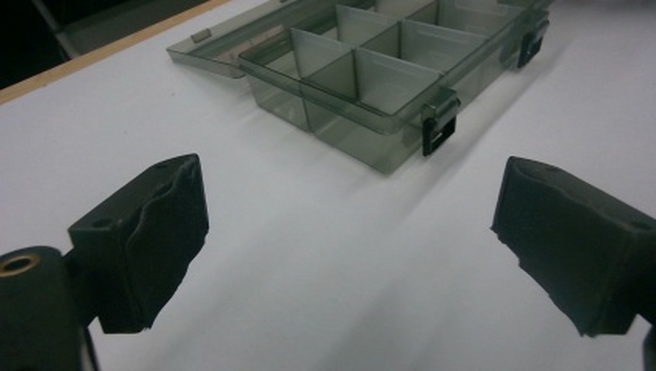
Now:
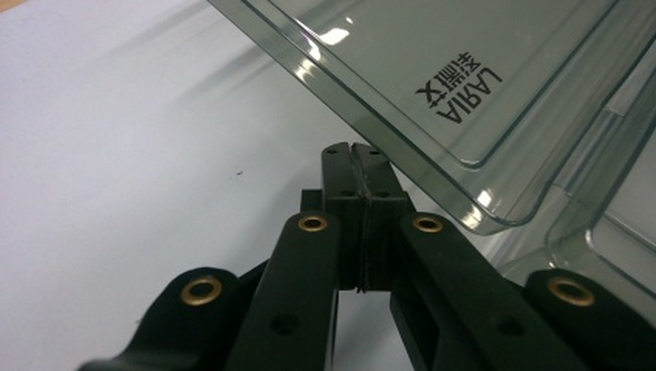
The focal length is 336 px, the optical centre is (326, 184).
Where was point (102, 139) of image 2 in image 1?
[122, 92]
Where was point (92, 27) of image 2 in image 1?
[125, 62]
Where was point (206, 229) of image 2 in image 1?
[155, 109]
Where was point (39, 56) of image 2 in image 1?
[103, 74]
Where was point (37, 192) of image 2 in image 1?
[95, 108]
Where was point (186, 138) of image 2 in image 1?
[155, 88]
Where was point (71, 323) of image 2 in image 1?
[101, 136]
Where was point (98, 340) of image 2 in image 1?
[109, 138]
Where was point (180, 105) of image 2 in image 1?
[155, 79]
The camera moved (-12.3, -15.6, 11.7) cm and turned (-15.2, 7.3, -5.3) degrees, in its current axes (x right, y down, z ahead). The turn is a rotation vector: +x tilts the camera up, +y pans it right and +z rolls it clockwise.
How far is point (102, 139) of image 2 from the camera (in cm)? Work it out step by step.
In image 1: (122, 92)
Lens distortion: small
Corrected for the turn = (122, 92) rotated by (15.2, -7.3, 5.3) degrees = (40, -56)
Shift in y = -56 - 139 = -195 px
Pixels from centre = -56 - 184 = -240 px
Depth = (focal length * move down - pixels from centre * move ahead) / shift = (336 * (-15.6) - (-240) * 11.7) / (-195) = (-5241.6 - (-2808)) / (-195) = -2433.6 / (-195) = 12.5 cm
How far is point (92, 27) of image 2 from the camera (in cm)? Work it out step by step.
In image 1: (125, 62)
Lens distortion: small
Corrected for the turn = (125, 62) rotated by (15.2, -7.3, 5.3) degrees = (40, -100)
Shift in y = -100 - 27 = -127 px
Pixels from centre = -100 - 184 = -284 px
Depth = (focal length * move down - pixels from centre * move ahead) / shift = (336 * (-15.6) - (-284) * 11.7) / (-127) = (-5241.6 - (-3322.8)) / (-127) = -1918.8 / (-127) = 15.1 cm
